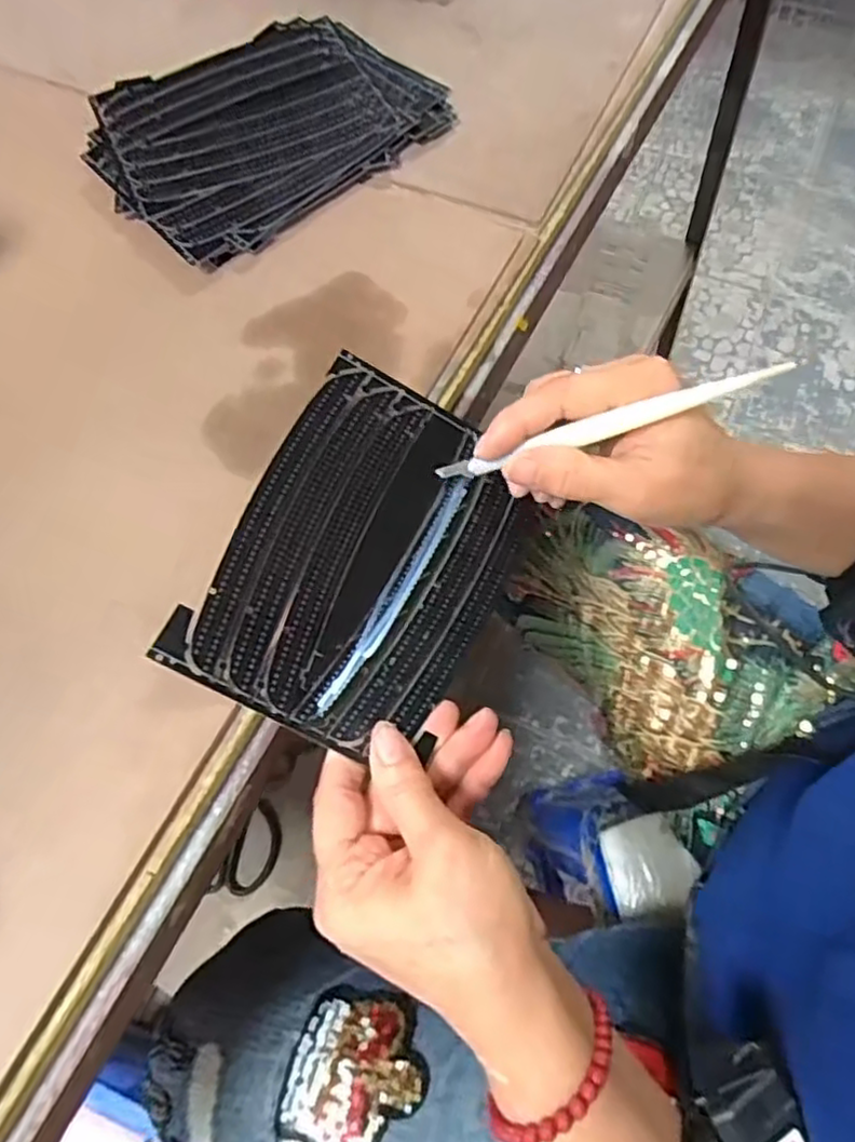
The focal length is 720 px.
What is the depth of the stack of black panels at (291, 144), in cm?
44.2
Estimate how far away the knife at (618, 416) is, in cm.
29.4
